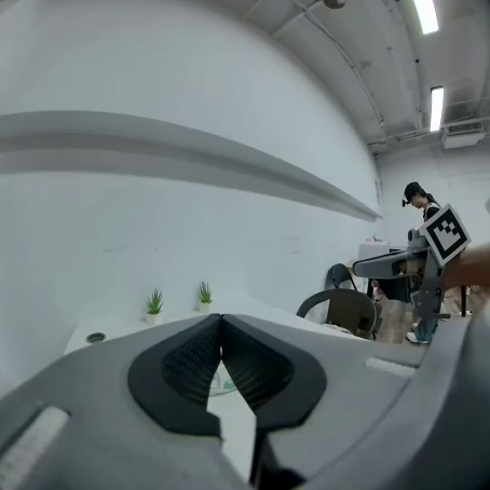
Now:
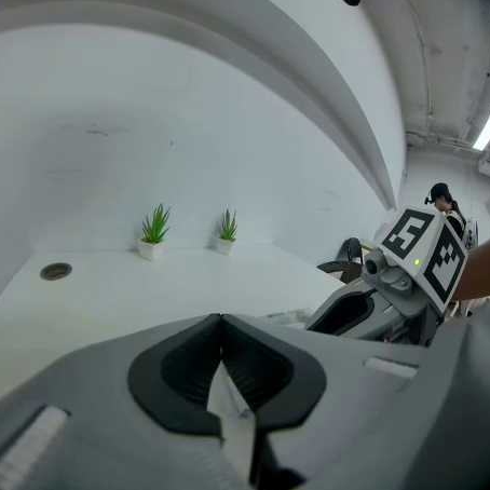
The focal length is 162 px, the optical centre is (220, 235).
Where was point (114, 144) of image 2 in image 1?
[121, 256]
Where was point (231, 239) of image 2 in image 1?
[209, 301]
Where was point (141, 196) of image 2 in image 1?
[143, 285]
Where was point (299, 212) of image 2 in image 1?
[266, 265]
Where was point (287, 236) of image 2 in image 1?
[261, 286]
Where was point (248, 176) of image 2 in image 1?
[214, 254]
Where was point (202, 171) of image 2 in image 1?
[179, 260]
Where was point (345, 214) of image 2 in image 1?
[319, 248]
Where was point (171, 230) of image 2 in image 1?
[164, 304]
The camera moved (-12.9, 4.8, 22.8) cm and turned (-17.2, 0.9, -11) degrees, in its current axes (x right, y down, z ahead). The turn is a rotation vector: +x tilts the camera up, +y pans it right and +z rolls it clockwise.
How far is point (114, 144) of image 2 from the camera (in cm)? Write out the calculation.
Same point in image 1: (121, 256)
Lens distortion: too large to triangulate
Depth by eye ≈ 30.2 cm
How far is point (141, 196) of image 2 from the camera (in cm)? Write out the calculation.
Same point in image 1: (143, 285)
Lens distortion: too large to triangulate
Depth by eye ≈ 37.5 cm
